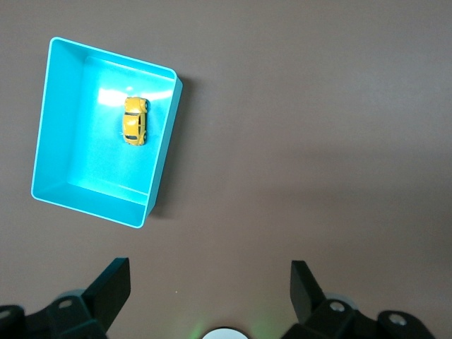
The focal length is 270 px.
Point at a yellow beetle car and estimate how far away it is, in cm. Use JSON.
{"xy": [133, 121], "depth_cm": 58.0}
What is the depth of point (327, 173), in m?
0.616
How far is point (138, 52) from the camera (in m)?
0.586
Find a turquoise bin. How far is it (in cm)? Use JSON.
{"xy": [53, 133], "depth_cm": 56.7}
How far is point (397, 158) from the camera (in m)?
0.600
